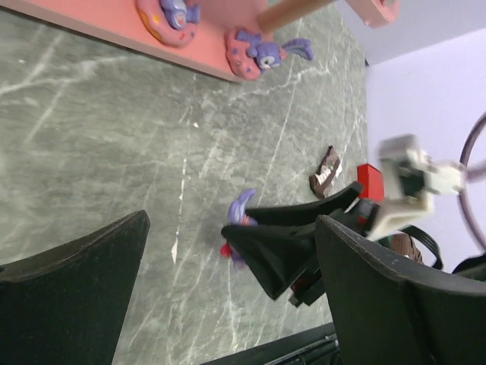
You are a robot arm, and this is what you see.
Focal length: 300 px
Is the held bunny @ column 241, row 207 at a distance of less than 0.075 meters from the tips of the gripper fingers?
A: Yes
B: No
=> B
